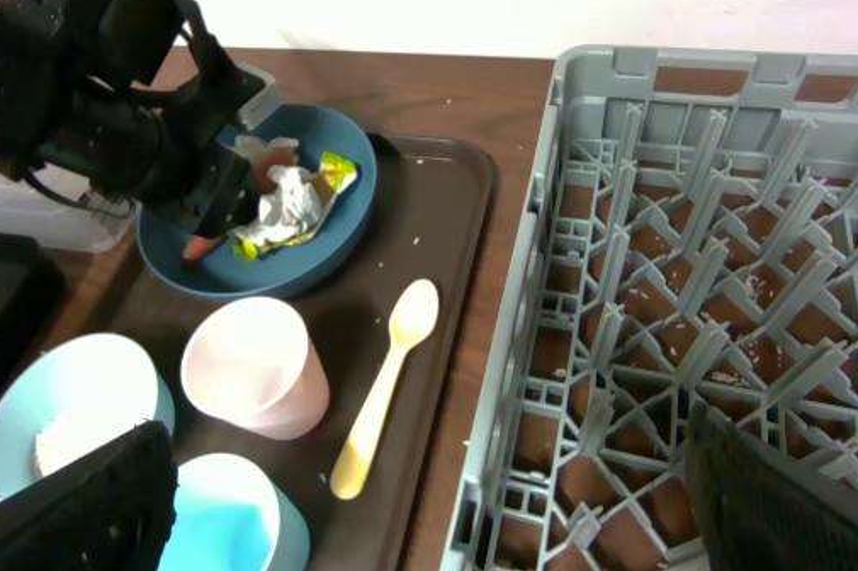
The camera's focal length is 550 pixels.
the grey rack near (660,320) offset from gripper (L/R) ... Right: 16.3 cm
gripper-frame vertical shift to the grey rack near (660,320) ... Down: 12.1 cm
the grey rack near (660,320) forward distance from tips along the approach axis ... 25.6 cm
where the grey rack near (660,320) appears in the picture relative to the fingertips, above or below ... Above
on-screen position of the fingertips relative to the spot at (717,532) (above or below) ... Above
